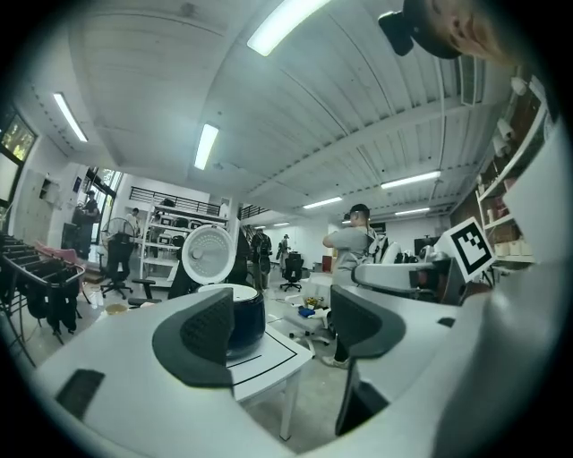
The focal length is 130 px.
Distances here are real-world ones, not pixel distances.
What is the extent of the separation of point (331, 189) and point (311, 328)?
3.435m

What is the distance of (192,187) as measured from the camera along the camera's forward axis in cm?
320.2

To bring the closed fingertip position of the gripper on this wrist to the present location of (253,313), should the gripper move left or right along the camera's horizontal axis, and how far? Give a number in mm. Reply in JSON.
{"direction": "left", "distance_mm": 109}

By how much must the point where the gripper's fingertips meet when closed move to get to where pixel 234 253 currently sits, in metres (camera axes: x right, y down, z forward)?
(-0.271, 0.099, 0.560)

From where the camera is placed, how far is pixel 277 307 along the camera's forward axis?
2504 mm

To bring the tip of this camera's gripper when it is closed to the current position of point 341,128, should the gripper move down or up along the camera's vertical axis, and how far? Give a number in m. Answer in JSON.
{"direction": "up", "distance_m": 1.480}

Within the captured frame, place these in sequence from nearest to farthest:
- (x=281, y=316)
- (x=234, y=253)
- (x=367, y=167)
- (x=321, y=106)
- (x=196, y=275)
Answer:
(x=196, y=275), (x=234, y=253), (x=321, y=106), (x=281, y=316), (x=367, y=167)

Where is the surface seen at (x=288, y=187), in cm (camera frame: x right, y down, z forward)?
(11.4, -103.5, 368.4)

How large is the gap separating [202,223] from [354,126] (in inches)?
144.41

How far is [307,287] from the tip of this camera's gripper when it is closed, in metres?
1.869

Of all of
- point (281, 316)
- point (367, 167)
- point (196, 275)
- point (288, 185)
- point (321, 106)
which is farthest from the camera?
point (288, 185)

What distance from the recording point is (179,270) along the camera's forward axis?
1125 millimetres

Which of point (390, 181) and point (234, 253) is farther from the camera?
point (390, 181)

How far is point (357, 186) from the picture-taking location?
3.359 m

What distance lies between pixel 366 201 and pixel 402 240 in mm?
2255

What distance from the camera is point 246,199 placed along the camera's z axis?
13.953ft

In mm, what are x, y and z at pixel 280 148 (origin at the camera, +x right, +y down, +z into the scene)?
(-70, -1355, 2233)

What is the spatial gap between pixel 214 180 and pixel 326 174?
292.9 cm

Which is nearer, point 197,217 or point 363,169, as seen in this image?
point 363,169

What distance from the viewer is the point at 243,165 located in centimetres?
272.7

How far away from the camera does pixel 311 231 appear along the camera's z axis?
5.805 metres

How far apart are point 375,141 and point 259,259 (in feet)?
10.664

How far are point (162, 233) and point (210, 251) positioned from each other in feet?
10.054

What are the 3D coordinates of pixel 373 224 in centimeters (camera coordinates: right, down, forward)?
(377.2, -1.2, 510.8)

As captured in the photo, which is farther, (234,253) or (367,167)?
(367,167)

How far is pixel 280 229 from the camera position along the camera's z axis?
662.5cm

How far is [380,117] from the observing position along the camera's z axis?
132.7 centimetres
